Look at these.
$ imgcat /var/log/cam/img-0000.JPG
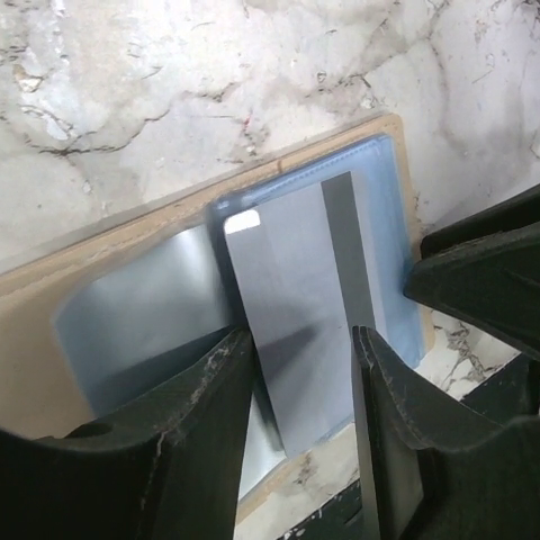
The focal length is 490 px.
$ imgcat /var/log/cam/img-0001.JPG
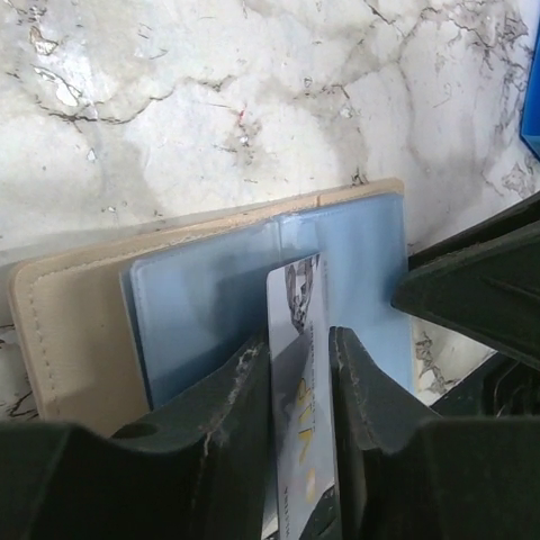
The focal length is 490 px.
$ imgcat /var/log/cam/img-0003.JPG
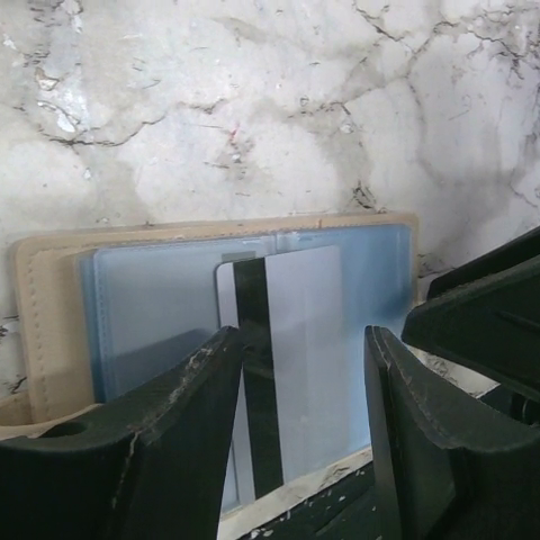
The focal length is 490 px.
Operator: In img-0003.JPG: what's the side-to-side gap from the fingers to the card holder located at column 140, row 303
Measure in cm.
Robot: 4.8 cm left
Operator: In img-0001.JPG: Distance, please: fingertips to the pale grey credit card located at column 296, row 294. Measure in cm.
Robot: 1.3 cm
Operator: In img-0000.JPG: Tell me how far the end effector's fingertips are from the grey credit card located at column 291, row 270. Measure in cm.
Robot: 2.1 cm
